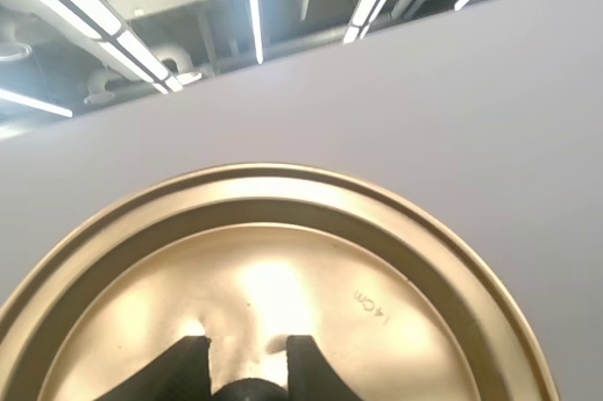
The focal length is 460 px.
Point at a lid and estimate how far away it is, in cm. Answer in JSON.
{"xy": [250, 255], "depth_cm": 15.0}
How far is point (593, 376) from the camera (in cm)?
48.1
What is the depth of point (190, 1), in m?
3.955
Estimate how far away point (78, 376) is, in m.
0.137
